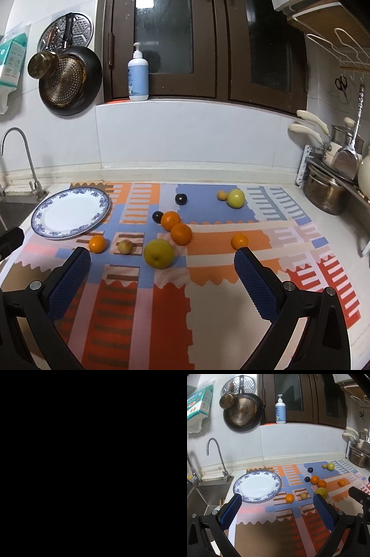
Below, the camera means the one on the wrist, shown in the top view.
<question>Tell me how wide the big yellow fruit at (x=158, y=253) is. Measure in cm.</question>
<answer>5.0 centimeters</answer>
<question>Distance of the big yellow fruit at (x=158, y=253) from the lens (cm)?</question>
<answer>Roughly 26.1 centimeters.</answer>
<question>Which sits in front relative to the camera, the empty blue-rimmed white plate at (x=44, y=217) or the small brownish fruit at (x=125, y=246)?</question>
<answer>The small brownish fruit, by the look of it.</answer>
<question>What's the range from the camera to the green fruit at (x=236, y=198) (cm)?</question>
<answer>Depth: 40.9 centimeters.</answer>
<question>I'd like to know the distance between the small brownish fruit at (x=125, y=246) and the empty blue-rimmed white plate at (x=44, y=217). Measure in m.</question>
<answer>approx 0.258 meters</answer>
